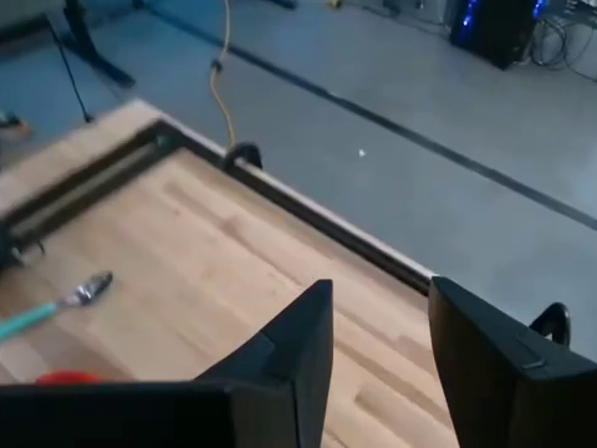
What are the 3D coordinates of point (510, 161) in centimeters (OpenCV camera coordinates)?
(110.2, -32.7, 199.7)

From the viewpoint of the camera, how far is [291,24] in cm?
292.9

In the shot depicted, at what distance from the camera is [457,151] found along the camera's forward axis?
6.736 ft

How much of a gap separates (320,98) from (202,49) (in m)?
0.93

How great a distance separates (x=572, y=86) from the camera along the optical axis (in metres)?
2.42

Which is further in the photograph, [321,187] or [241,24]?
[241,24]

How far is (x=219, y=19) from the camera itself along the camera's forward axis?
2.97 m

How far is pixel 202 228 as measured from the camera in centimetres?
66.9

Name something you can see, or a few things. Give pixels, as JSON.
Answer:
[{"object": "yellow cable", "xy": [213, 82]}]

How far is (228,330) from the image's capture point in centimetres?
55.9

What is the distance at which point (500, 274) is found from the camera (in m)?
1.57

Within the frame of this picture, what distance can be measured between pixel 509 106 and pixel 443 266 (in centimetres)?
129.5

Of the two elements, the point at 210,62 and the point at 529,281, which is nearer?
the point at 529,281

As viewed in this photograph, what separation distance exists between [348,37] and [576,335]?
2.32 metres

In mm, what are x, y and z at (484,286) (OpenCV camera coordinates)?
(739, 250, 1536)

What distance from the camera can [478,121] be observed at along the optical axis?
7.250 feet

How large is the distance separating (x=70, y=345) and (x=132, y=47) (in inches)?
104.07

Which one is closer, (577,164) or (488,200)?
(488,200)
